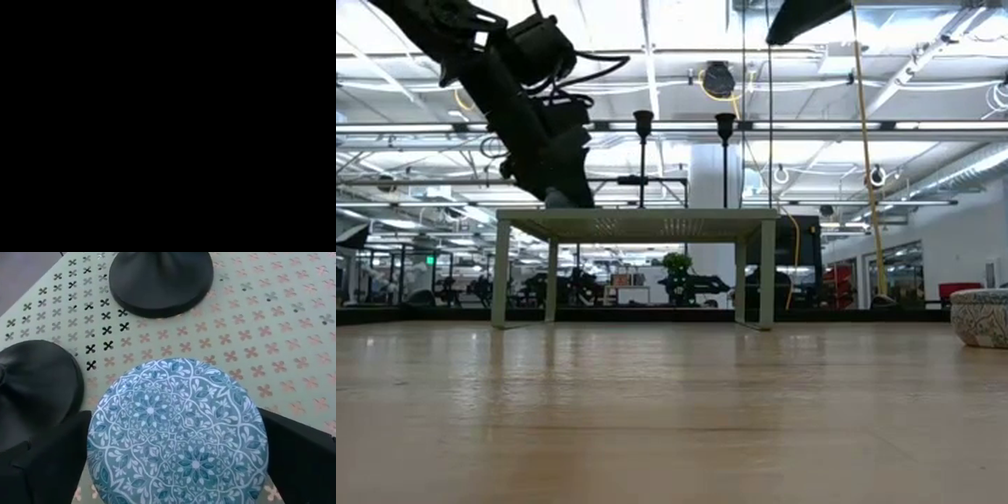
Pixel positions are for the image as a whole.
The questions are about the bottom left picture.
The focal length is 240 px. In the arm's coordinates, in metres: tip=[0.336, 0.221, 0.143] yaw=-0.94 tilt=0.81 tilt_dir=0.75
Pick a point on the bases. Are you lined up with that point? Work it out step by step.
Bases: at (22, 391)
Where the gripper would land if lowered vertically: (168, 416)
Gap right in the picture ≈ -0.072 m
Gap up in the picture ≈ 0.013 m
Picture right, in the arm's axes = (cos(yaw), sin(yaw)) = (cos(-0.94), sin(-0.94)) = (0.590, -0.808)
Picture up, in the arm's axes = (-sin(yaw), cos(yaw)) = (0.808, 0.590)
Move = gap right · picture right + gap up · picture up = -0.072 · (0.590, -0.808) + 0.013 · (0.808, 0.590) = (-0.032, 0.066) m
Goal = tip + move = (0.336, 0.221) + (-0.032, 0.066) = (0.304, 0.287) m
Distance to move = √((-0.032)² + 0.066²) = 0.073 m
Lined up (within 0.02 m)? 0.073 ≥ 0.02, so no
